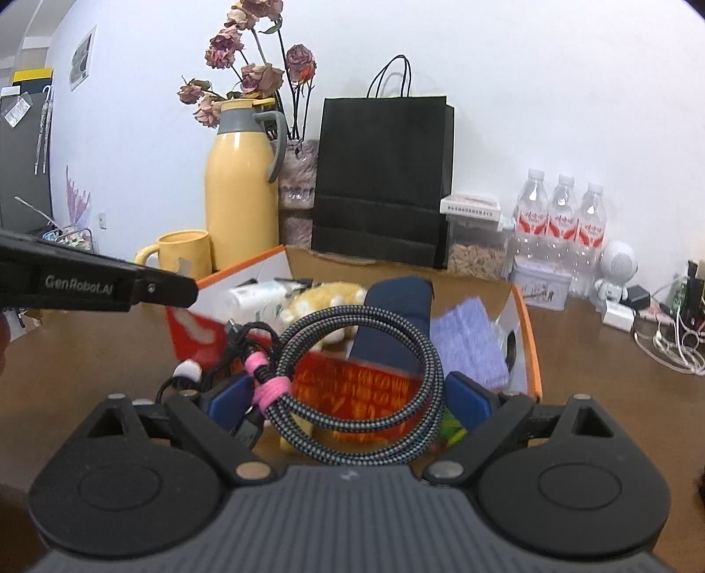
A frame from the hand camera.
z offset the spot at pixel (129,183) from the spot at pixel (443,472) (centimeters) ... 103.4
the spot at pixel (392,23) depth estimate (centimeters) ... 53.2
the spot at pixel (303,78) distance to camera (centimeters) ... 44.1
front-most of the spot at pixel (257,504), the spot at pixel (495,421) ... spot at pixel (257,504)
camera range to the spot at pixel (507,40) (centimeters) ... 45.3
